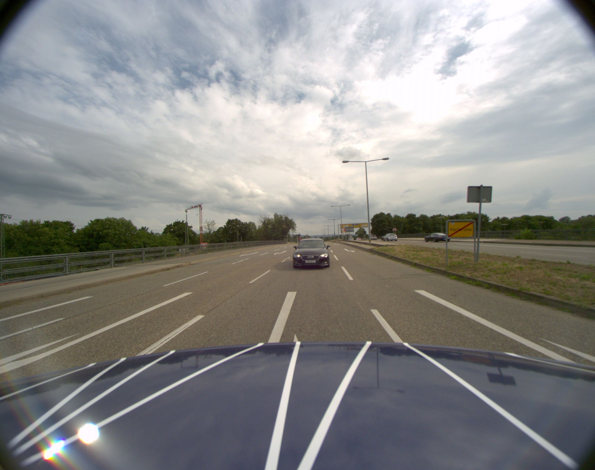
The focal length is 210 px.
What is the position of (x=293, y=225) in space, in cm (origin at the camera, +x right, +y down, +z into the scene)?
(-185, -389, 6995)

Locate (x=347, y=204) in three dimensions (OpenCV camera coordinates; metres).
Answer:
(14.09, -9.43, 60.62)

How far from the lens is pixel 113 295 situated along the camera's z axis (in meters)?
7.12

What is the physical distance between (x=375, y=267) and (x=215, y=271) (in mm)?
8277

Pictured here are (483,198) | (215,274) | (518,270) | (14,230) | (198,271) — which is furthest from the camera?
(14,230)

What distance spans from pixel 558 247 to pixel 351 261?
16293 mm

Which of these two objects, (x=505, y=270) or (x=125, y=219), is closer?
(x=505, y=270)

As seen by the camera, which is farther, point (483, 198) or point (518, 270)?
point (483, 198)

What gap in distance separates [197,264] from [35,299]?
8.44 m

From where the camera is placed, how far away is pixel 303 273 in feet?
30.7

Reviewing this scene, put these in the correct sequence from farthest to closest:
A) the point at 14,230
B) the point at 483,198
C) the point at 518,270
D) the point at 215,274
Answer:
the point at 14,230 > the point at 215,274 > the point at 483,198 > the point at 518,270

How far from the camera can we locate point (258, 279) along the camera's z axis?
842 cm

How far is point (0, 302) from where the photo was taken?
6310 millimetres

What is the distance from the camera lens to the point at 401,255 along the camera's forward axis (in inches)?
493

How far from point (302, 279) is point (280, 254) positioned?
38.4ft

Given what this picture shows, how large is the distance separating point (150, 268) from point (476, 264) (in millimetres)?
16276

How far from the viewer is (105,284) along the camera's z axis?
8.63 meters

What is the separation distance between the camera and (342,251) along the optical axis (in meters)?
20.3

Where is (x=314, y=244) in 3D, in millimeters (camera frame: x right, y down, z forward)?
(993, 432, 13108)

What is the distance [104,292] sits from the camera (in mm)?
7755

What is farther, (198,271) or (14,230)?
(14,230)

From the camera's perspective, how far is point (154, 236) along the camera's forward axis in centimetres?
7297

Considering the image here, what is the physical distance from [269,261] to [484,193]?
11.7m
